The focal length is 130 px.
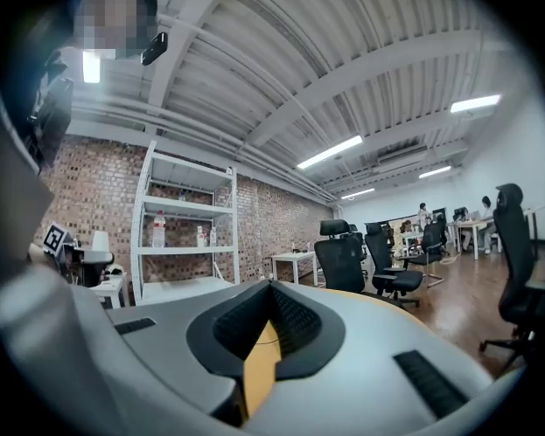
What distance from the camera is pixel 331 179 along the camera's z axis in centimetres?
390.2

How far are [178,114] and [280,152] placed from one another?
193.0cm

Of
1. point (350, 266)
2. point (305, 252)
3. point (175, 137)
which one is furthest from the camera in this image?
point (305, 252)

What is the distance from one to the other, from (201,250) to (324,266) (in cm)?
110.6

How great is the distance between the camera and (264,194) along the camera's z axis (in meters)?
2.665

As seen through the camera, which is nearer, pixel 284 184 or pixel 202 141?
pixel 202 141

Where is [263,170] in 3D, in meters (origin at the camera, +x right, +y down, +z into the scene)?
(-0.188, -1.003, 2.708)

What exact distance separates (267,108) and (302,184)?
202.4 centimetres

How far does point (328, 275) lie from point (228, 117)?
243.2 centimetres

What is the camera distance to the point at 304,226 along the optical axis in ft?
11.507

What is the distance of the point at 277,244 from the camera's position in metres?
2.680

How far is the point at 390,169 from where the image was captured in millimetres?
2621

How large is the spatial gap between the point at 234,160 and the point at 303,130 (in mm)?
1340

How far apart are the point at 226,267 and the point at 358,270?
1704mm

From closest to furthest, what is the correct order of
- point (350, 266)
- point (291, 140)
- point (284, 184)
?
point (350, 266)
point (291, 140)
point (284, 184)

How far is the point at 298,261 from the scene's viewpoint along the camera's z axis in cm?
306.1

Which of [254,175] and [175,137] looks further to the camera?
[254,175]

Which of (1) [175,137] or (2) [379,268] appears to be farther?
(1) [175,137]

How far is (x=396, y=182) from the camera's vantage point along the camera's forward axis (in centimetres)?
295.7

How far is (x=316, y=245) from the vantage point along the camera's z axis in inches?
47.13

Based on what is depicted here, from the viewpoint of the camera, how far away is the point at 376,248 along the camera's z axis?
1.323 metres

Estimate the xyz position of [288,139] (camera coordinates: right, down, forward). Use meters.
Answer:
(0.290, -1.474, 2.244)

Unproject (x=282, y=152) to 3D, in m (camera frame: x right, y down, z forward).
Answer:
(0.200, -1.385, 2.610)
